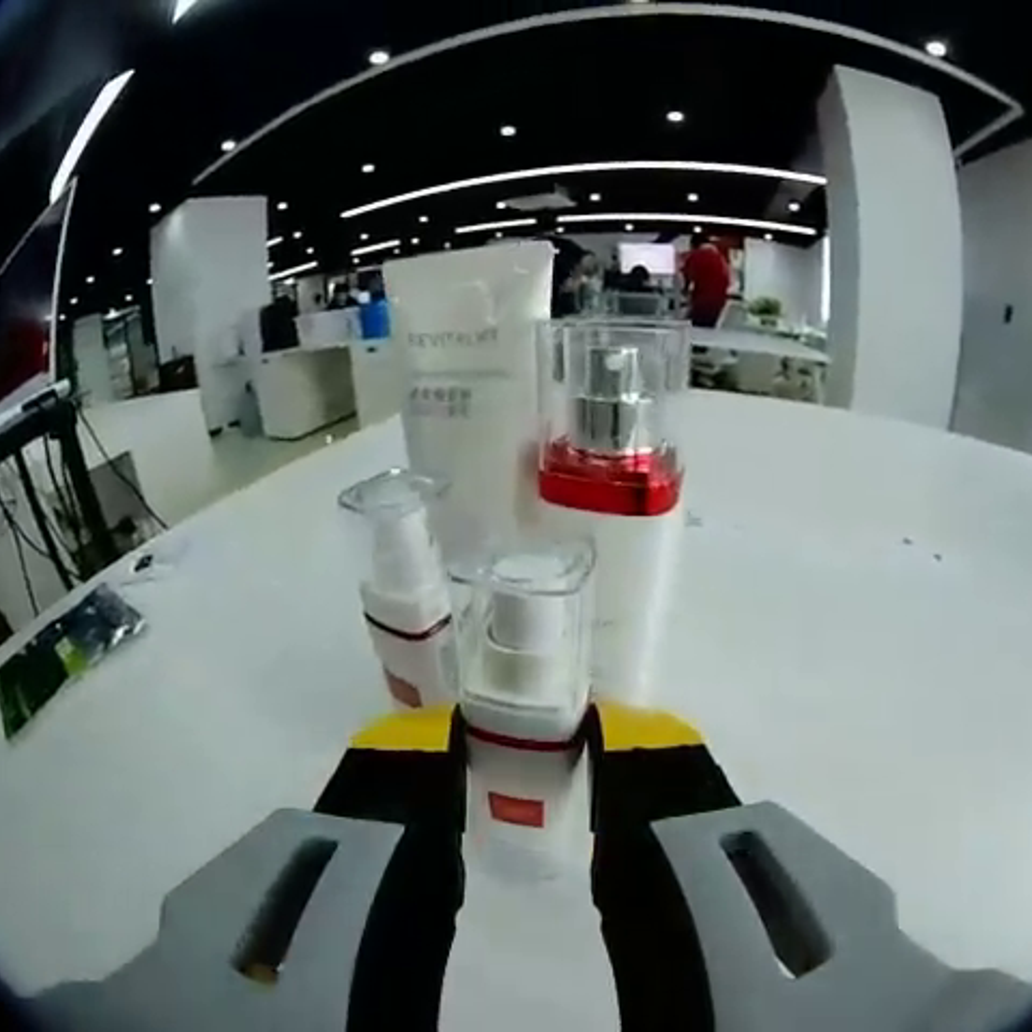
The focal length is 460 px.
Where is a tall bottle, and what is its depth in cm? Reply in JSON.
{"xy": [613, 388], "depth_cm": 11.1}
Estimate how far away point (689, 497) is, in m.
0.395
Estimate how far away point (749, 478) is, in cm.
43.4
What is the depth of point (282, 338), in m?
3.038
